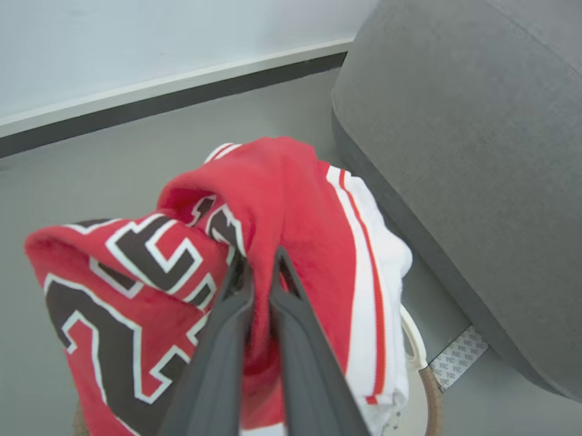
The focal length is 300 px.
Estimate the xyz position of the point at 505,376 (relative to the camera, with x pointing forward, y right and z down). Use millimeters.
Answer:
(484, 340, 252)

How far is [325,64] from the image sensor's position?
0.730 m

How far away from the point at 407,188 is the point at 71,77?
0.537 meters

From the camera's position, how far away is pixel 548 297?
33.3 cm

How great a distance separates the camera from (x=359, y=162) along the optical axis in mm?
519

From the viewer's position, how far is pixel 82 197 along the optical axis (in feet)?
1.466

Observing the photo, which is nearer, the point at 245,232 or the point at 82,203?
the point at 245,232

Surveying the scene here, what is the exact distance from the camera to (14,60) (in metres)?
0.362

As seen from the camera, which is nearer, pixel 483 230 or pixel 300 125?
pixel 483 230

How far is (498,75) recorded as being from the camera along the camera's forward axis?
0.316 meters

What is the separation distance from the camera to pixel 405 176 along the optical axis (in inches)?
17.25

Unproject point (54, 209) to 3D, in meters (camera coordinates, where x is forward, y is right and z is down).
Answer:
(0.424, -0.375, -0.014)

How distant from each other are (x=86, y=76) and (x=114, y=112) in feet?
0.256

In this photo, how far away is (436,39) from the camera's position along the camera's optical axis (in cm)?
34.9

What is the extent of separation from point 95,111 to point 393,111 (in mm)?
481

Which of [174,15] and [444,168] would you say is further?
[174,15]

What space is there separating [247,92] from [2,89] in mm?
434

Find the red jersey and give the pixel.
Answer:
(138,284)

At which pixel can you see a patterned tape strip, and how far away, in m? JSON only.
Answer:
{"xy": [458, 357], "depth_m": 0.478}
